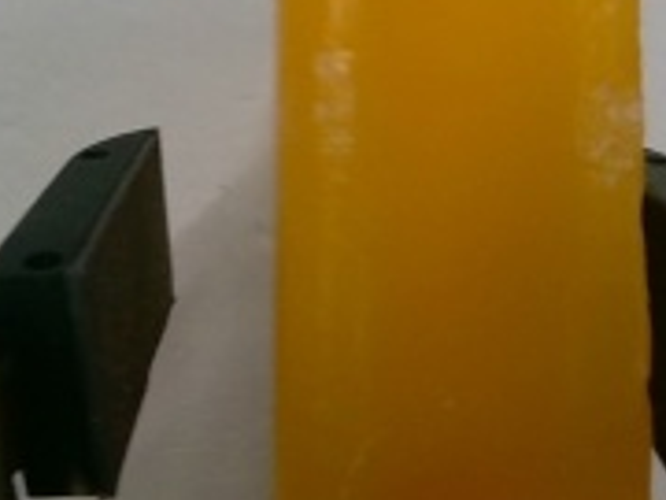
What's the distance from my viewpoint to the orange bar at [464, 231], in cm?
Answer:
Its depth is about 7.0cm.
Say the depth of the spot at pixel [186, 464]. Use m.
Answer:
That's 0.128m.
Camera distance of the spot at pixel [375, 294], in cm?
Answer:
7.0cm.
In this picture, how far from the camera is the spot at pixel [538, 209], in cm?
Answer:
I'd estimate 7.0cm.
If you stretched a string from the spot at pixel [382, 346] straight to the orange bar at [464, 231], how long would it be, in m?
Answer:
It's about 0.012m.
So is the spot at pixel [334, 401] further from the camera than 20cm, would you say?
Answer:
Nope.
